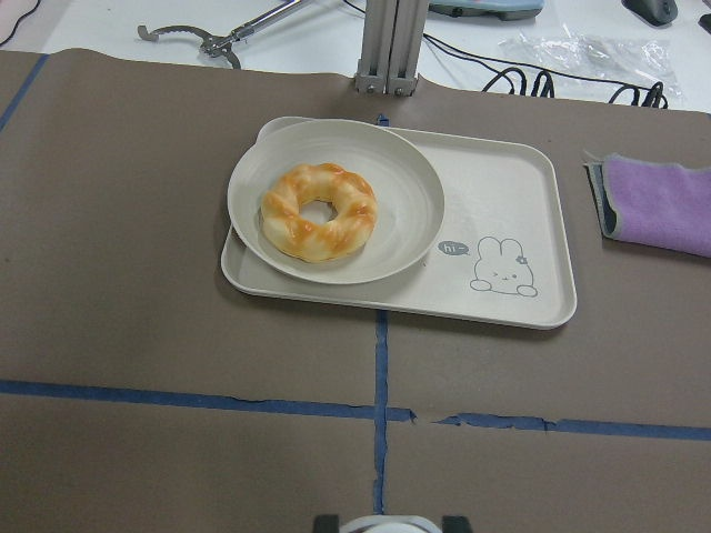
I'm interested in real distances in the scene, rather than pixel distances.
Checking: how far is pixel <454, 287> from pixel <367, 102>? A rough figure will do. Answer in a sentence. The Euclidean distance from pixel <454, 287> to pixel <367, 102> measures 26 cm.
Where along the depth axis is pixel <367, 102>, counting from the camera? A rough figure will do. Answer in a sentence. Pixel <367, 102> appears at a camera distance of 59 cm.
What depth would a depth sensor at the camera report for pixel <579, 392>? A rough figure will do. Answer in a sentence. The picture puts pixel <579, 392> at a depth of 41 cm.
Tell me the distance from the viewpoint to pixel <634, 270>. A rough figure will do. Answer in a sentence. Judging by eye, pixel <634, 270> is 48 cm from the camera.
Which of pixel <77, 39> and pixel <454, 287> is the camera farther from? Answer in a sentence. Depth comparison of pixel <77, 39> and pixel <454, 287>: the farther is pixel <77, 39>.
